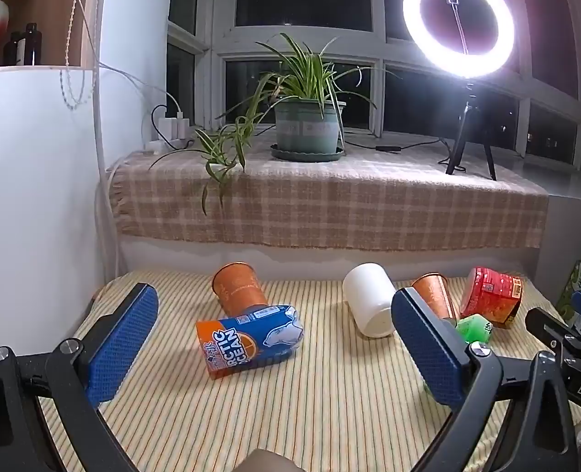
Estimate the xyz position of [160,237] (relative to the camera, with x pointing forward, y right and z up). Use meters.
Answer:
(0.482, -0.240, -0.007)

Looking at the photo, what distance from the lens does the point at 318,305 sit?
43.6cm

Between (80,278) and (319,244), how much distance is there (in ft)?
1.420

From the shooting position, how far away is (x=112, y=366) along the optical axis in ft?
0.231

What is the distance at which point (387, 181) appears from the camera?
431 mm

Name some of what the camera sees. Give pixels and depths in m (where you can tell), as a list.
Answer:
- potted plant (308, 124): 0.484 m
- tripod (459, 24): 0.376 m
- white cup (370, 305): 0.352 m
- window ledge (326, 202)
- orange cup (238, 288): 0.380 m

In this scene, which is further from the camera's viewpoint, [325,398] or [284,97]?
[284,97]

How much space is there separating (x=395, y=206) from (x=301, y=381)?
30.7 cm

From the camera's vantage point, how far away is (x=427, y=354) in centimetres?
7.8

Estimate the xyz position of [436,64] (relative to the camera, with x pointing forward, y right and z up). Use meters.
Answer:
(0.440, 0.309, 0.340)

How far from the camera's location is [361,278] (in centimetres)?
39.6

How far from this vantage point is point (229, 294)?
0.378 metres

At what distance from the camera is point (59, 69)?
26.1 cm

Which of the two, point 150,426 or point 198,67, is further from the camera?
point 198,67

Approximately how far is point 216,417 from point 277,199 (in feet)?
1.076

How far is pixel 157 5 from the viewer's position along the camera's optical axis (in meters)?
0.465

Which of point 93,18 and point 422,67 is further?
point 422,67

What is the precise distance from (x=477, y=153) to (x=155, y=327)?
1451 mm
